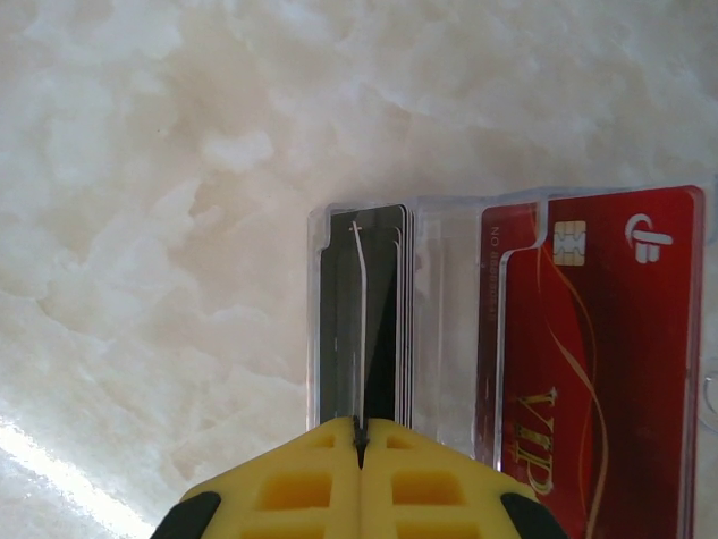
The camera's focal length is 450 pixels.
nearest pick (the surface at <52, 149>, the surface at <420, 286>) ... the surface at <420, 286>
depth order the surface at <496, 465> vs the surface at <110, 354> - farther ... the surface at <110, 354>
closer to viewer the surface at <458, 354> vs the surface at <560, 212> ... the surface at <560, 212>
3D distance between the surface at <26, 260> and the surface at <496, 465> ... 7 inches
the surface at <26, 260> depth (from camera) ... 6 inches
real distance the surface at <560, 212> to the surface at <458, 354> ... 3 inches
